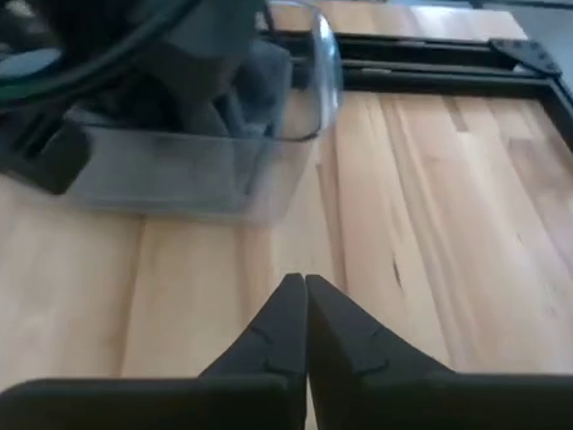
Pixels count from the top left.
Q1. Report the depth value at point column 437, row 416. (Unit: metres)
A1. 0.041m

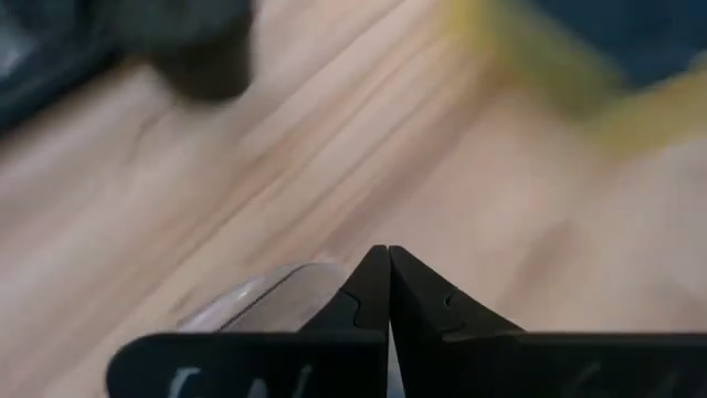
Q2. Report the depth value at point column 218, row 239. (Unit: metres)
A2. 0.278m

